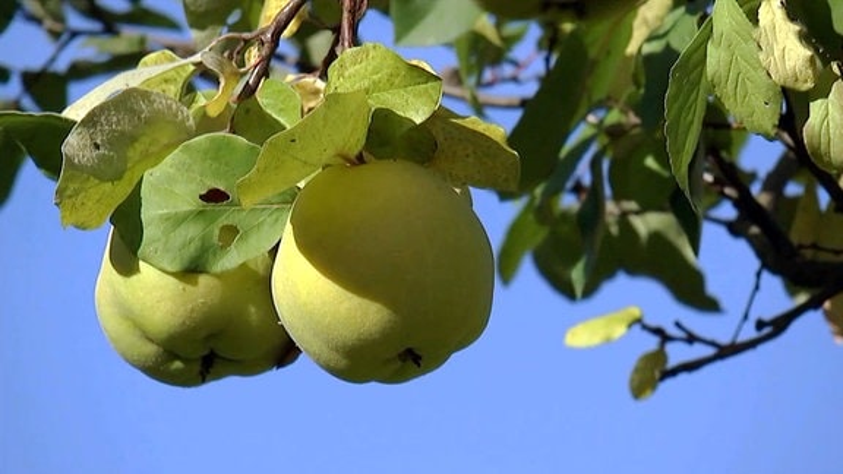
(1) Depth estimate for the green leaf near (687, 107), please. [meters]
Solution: Roughly 0.809 meters
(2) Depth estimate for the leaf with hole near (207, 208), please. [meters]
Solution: Roughly 0.779 meters
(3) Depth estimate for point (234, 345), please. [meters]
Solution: Roughly 0.805 meters
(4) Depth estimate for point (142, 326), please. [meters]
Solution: Roughly 0.801 meters
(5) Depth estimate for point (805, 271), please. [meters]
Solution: Roughly 1.131 meters
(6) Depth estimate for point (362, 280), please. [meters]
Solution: Roughly 0.731 meters
